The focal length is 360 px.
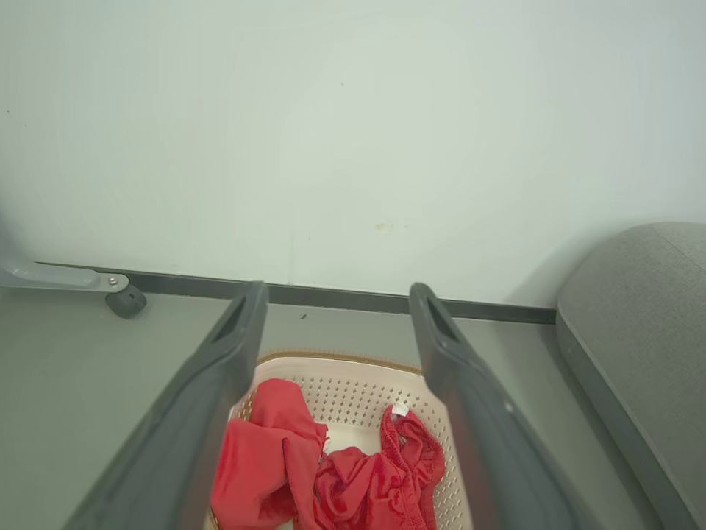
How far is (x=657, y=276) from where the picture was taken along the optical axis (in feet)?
1.766

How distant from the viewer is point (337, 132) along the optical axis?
53.0 centimetres

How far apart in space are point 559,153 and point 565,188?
0.070 meters

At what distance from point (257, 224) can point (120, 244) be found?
25.1 centimetres

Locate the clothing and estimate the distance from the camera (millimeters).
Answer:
(334, 478), 425 millimeters

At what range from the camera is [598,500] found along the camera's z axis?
52.2 cm

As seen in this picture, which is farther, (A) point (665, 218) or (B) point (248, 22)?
(A) point (665, 218)

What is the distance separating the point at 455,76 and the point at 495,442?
1.729ft

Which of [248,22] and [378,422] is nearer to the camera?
[248,22]

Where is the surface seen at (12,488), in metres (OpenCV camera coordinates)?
(-0.427, 0.280, 0.391)

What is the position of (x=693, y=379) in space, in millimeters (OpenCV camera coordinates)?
(448, 150, 461)

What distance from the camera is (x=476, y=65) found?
1.607ft

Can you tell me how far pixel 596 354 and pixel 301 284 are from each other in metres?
0.533

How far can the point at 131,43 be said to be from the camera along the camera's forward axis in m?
0.436

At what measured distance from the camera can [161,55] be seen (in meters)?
0.448

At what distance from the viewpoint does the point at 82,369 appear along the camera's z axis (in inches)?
20.89

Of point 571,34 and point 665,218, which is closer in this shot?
point 571,34

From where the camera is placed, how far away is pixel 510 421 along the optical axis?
0.241 ft
